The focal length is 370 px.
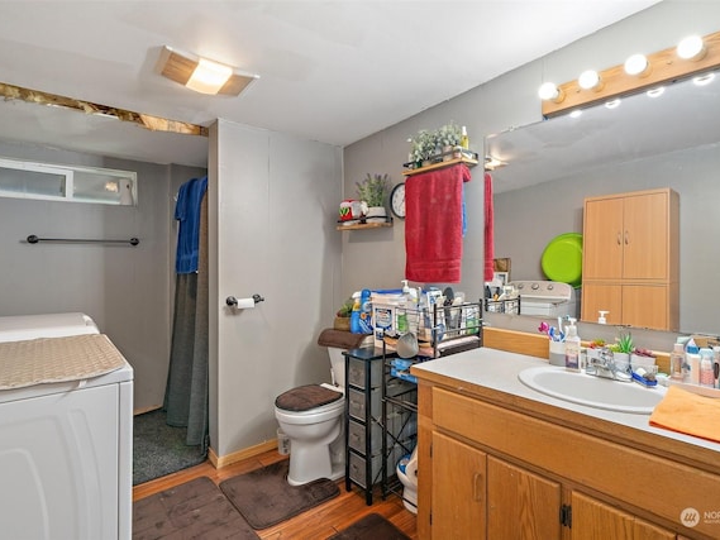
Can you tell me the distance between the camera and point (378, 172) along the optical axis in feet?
8.54

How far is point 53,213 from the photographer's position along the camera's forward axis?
2918mm

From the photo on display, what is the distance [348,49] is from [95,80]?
4.43 ft

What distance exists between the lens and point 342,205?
106 inches

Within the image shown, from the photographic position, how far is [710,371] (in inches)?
44.5

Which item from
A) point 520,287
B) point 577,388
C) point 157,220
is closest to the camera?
point 577,388

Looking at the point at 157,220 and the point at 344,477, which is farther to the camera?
the point at 157,220

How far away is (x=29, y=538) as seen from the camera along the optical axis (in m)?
0.98

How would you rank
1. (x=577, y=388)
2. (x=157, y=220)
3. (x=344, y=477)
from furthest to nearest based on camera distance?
(x=157, y=220) > (x=344, y=477) > (x=577, y=388)

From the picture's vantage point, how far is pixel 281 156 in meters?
2.68

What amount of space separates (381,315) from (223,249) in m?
1.14

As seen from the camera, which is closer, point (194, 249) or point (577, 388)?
point (577, 388)

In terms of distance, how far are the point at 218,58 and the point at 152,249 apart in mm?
2151

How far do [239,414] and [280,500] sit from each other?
2.20 feet

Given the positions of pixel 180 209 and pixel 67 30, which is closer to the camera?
pixel 67 30

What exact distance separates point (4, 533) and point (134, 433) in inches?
84.4

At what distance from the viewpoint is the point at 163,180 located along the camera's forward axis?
3.39m

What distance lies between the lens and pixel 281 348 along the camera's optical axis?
270 centimetres

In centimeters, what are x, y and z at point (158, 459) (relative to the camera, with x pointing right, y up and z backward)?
(-134, -127, -249)

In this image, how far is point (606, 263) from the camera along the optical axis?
4.75 feet

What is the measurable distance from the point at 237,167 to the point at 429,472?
83.6 inches

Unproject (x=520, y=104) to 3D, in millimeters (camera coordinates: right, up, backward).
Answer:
(787, 809, -1768)

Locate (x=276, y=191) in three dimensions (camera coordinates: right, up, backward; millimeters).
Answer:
(-598, 566, -2662)
